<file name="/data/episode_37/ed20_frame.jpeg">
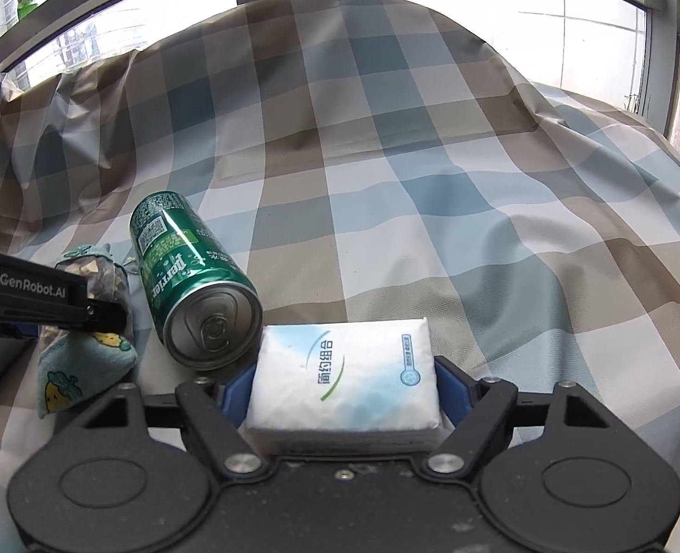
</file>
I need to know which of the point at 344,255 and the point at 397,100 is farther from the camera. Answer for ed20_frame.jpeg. the point at 397,100
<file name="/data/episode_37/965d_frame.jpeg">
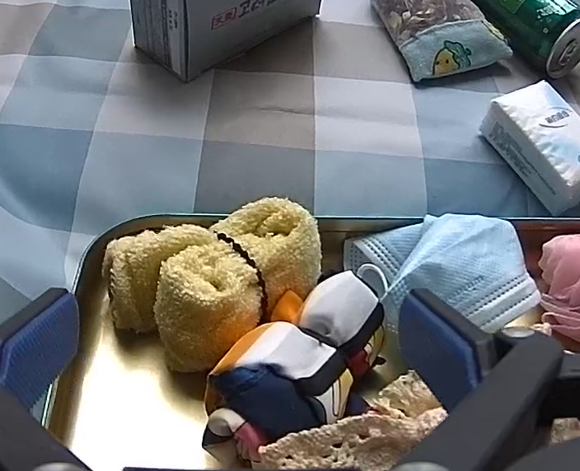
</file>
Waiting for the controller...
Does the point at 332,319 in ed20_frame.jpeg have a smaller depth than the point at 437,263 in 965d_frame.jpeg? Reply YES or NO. YES
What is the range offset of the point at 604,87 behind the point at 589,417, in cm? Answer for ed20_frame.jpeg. approx. 63.9 cm
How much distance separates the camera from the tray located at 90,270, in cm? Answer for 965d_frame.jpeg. approx. 27.0 cm
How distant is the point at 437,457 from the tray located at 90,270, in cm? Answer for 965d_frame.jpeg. approx. 22.8 cm
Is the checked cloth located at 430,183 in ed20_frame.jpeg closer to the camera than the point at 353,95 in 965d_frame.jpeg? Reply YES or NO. YES
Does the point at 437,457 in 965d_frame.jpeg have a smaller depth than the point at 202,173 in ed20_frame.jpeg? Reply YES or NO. YES
